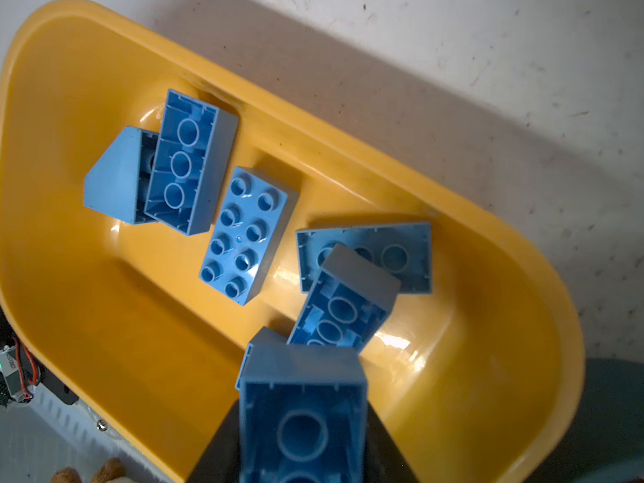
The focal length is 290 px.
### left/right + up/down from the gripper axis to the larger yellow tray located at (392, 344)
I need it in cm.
Right by 5.1 cm, down by 2.9 cm.

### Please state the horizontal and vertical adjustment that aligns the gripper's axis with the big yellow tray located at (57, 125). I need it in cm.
Left by 12.3 cm, up by 7.2 cm.

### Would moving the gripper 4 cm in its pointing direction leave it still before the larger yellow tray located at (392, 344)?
Yep.

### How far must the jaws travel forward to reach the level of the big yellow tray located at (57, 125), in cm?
9.9 cm.

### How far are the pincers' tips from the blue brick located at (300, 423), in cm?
2.2 cm.

